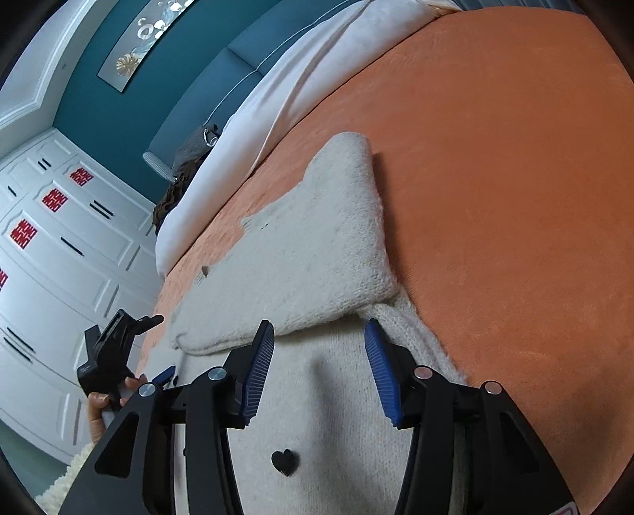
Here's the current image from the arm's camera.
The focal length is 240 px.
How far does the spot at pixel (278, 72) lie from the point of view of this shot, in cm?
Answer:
62.3
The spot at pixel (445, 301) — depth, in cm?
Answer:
11.1
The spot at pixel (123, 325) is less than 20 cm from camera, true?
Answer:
No.
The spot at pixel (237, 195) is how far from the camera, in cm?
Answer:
66.9
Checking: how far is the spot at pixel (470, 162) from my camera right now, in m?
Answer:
0.139
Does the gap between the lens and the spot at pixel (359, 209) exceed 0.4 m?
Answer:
No.
